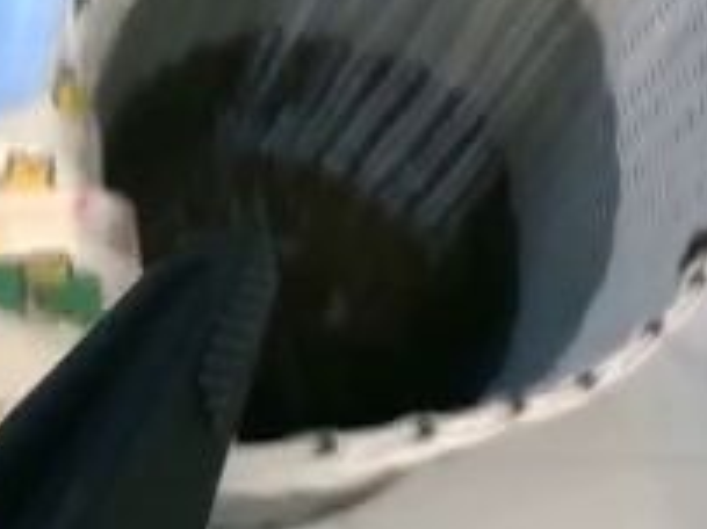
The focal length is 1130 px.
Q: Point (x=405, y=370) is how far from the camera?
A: Roughly 0.954m from the viewpoint.
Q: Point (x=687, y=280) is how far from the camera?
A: Roughly 0.561m from the viewpoint.
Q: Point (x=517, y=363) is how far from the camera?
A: Roughly 0.816m from the viewpoint.
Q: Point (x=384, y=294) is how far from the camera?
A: Roughly 0.979m from the viewpoint.
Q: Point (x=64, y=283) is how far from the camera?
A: Roughly 0.446m from the viewpoint.
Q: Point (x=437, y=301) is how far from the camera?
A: Roughly 0.968m from the viewpoint.
